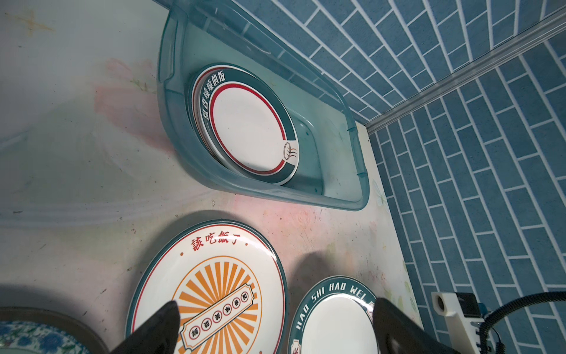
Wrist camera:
Q: How far away from the viewer does the point at (457, 300) sit? Roughly is fine. Write numbers in words.
A: Eleven inches.
Q: What is the direct line distance between the point at (256, 135) and the point at (105, 41)? Roughly is fine. Write numbers in words.
A: Eight inches.
Q: In this picture, how far from the camera is the point at (385, 237)? Roughly is fine. Write numbers in words.
A: Twenty-three inches.
